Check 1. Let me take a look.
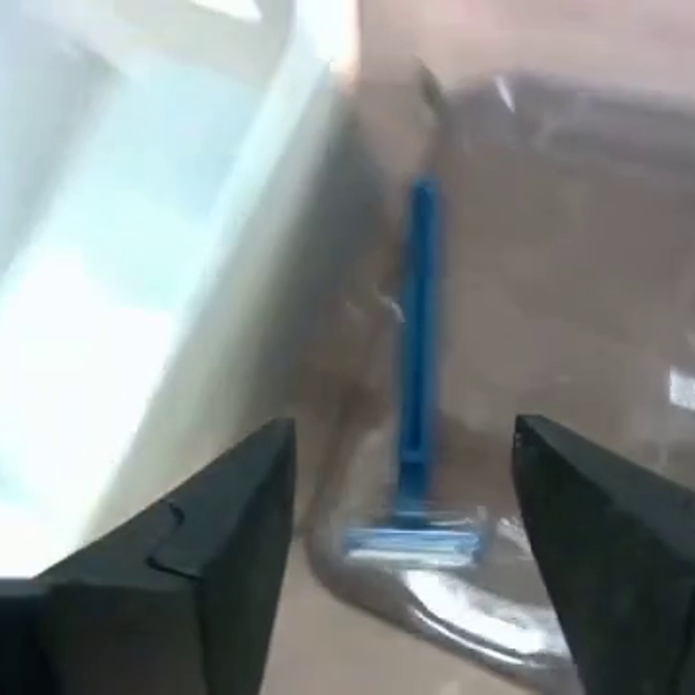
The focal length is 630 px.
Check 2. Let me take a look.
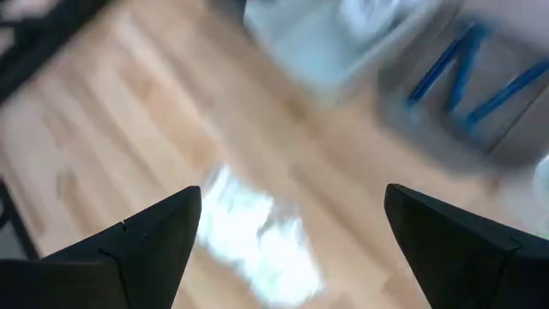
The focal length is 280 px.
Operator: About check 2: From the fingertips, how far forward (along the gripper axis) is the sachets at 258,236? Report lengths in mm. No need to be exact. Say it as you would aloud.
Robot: one hundred forty-seven millimetres
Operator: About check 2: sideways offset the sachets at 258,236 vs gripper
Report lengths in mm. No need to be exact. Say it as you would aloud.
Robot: twenty-six millimetres to the left
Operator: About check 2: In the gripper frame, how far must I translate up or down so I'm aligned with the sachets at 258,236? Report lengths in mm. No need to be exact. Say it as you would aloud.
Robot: one hundred twenty-eight millimetres down
